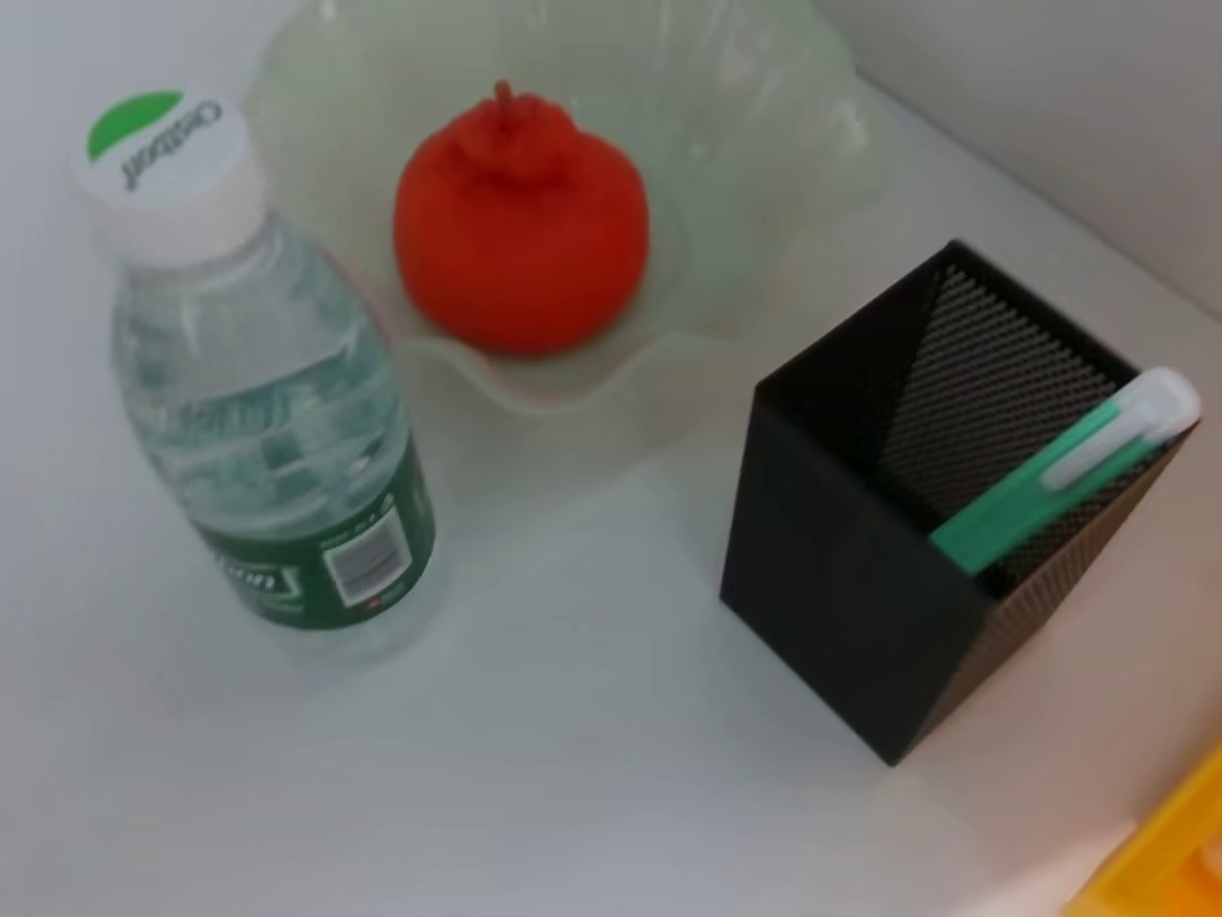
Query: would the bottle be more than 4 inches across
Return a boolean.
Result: false
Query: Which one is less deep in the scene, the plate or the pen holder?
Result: The nearer one is the pen holder.
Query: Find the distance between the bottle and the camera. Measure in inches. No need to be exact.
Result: It's roughly 10 inches from the lens.
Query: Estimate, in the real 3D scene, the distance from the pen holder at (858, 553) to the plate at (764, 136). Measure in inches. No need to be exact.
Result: Somewhere around 8 inches.
